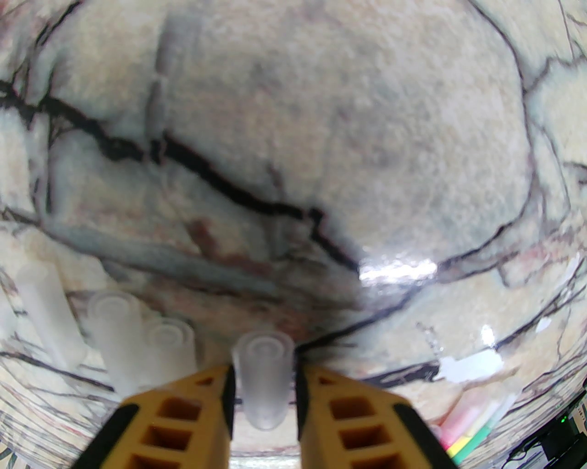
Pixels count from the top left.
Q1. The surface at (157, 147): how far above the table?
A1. ~0.0 cm

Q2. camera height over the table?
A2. ~6.6 cm

